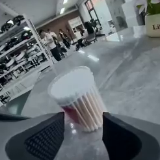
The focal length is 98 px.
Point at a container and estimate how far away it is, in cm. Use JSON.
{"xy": [77, 99], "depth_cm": 9.5}
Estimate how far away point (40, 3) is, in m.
3.534
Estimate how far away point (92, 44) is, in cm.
56.0
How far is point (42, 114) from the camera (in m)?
0.191
